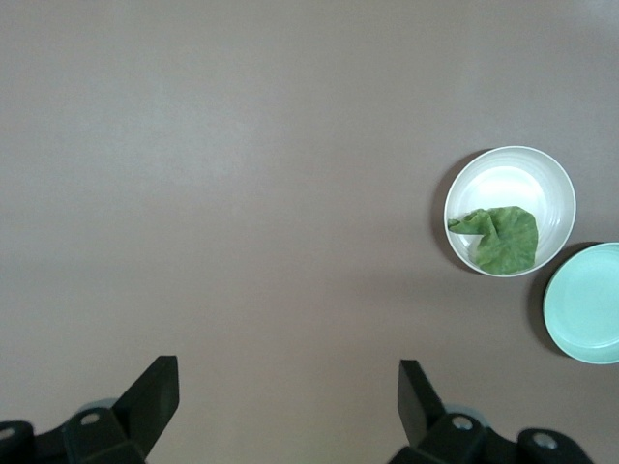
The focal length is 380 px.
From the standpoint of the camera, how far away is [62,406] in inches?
24.84

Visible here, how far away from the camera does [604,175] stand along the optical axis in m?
0.58

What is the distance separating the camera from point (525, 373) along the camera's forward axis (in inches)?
24.57

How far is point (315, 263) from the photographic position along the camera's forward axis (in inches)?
23.44

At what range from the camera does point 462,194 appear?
1.878ft

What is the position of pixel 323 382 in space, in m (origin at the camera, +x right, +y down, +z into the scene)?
(0.018, 0.244, 0.625)

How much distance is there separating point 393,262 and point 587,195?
32.0cm

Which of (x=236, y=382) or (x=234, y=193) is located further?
(x=236, y=382)

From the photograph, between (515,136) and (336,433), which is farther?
(336,433)

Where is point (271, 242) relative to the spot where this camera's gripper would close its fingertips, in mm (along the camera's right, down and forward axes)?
(-54, -53, 426)

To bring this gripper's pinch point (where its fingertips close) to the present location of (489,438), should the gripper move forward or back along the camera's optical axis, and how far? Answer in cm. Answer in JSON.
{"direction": "back", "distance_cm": 6.2}

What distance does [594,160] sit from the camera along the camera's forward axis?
1.880 feet

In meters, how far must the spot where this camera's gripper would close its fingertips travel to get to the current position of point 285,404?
0.52

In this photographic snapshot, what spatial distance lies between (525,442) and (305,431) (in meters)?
0.61

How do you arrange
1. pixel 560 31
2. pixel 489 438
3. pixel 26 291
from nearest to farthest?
pixel 489 438, pixel 560 31, pixel 26 291

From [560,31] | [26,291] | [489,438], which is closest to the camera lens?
[489,438]

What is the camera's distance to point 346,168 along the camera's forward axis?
1.881ft

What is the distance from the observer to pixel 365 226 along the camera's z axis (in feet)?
1.93

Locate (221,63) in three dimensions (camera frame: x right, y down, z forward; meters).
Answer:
(-0.135, -0.256, 0.551)

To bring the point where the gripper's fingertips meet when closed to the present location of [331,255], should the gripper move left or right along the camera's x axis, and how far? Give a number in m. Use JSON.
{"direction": "right", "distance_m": 0.040}

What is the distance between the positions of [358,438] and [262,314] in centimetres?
27.4

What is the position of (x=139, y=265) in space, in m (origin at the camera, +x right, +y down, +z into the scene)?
(-0.276, 0.047, 0.596)

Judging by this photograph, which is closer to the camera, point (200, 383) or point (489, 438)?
point (489, 438)

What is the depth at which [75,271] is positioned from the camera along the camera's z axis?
0.60 meters

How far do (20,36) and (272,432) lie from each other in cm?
72.9

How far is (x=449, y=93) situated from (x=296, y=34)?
24.2 cm

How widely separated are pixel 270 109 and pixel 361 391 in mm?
477
